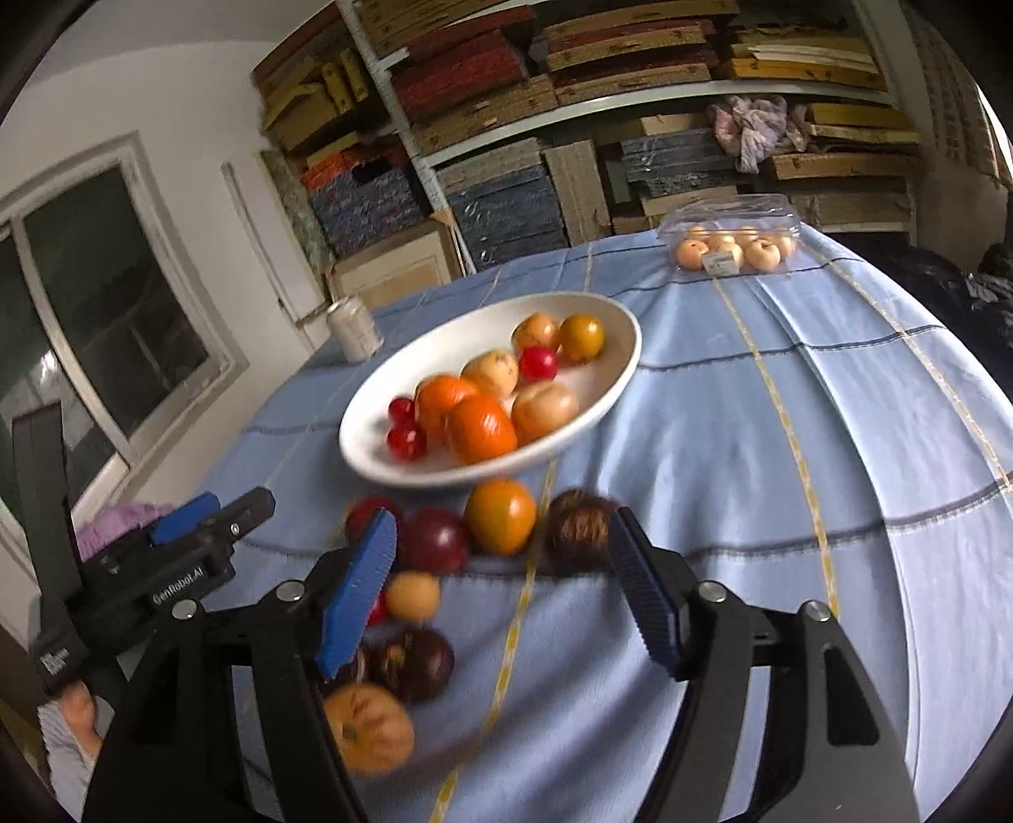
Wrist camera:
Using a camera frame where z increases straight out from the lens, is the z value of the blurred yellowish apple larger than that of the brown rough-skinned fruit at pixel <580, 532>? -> no
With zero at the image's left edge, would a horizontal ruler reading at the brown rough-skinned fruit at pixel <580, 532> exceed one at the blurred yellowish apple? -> yes
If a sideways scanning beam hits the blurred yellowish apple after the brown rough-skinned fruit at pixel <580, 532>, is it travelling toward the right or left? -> left
